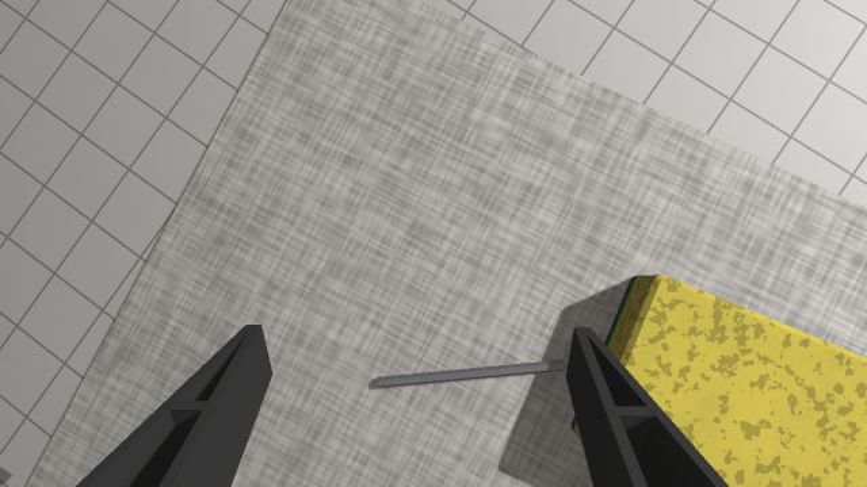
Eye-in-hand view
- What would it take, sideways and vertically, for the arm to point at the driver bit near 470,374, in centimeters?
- right: 1.8 cm / down: 8.0 cm
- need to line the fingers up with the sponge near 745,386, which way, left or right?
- right
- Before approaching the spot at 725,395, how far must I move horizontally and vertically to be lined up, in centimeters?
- right: 11.2 cm / down: 6.3 cm
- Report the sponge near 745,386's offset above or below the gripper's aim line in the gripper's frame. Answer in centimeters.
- down: 5.9 cm
